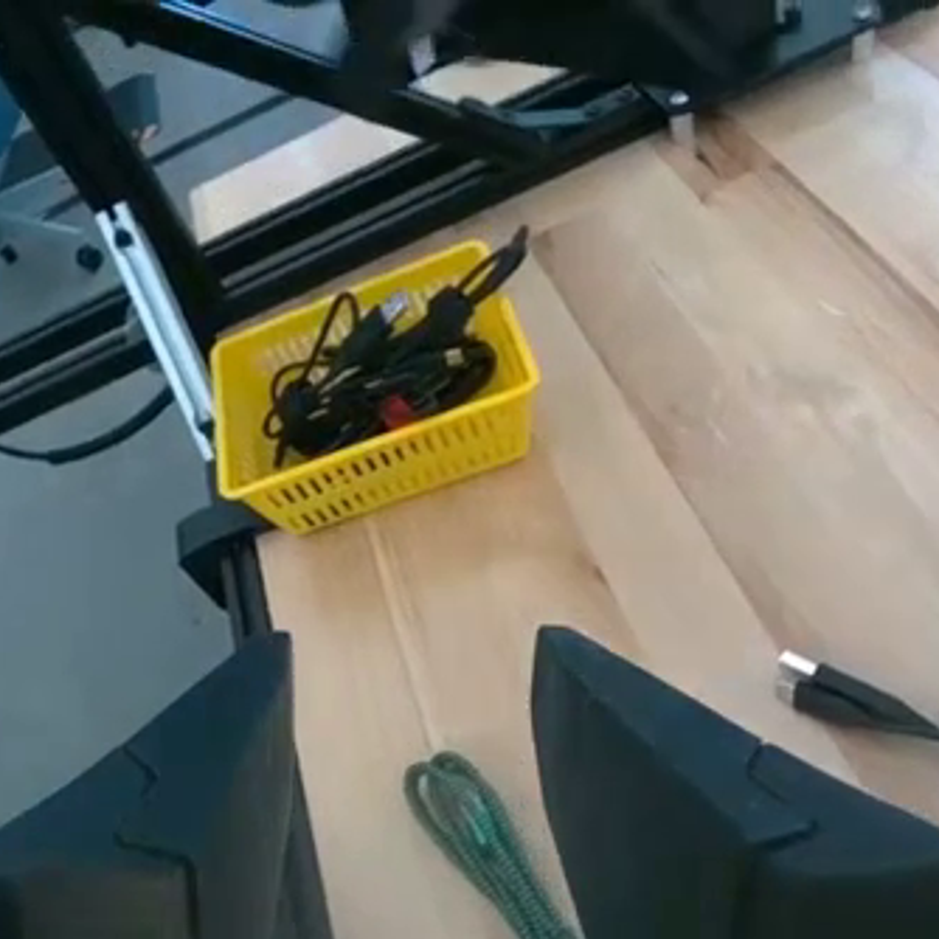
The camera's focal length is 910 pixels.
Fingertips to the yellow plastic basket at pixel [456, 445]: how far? approximately 31.8 cm
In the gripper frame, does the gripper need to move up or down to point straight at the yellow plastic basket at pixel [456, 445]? down
